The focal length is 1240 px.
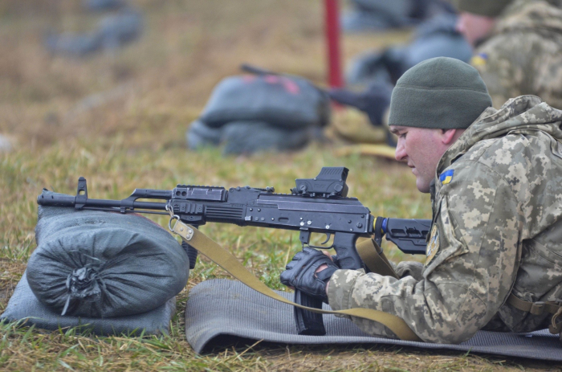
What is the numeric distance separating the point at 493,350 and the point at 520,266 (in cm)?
45

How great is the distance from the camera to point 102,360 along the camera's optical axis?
5.23 meters

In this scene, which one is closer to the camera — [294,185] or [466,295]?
[466,295]

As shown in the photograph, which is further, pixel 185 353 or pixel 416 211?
pixel 416 211

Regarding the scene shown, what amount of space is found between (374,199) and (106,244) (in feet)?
19.5

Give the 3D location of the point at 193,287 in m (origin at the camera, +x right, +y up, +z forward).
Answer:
(-0.50, -0.57, 7.06)

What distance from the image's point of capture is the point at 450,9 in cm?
2562

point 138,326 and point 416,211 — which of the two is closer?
point 138,326

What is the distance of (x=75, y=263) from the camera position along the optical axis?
5539 mm

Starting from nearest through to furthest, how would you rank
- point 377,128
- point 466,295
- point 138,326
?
point 466,295 < point 138,326 < point 377,128

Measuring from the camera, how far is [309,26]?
30.1 meters

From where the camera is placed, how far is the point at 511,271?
16.2 feet

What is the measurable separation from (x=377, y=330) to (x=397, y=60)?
14252mm

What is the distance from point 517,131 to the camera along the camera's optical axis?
17.0 ft

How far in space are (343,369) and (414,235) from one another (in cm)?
110

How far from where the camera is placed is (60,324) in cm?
572

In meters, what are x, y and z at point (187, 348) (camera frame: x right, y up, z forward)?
(-0.42, -0.74, 5.64)

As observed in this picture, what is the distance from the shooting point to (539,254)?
508 centimetres

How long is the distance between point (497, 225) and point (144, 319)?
186 cm

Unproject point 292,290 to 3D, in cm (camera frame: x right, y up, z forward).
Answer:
(7, -63, 745)

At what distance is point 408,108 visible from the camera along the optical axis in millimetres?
5590

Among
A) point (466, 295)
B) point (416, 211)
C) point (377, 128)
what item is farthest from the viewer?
point (377, 128)

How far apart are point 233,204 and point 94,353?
1212mm
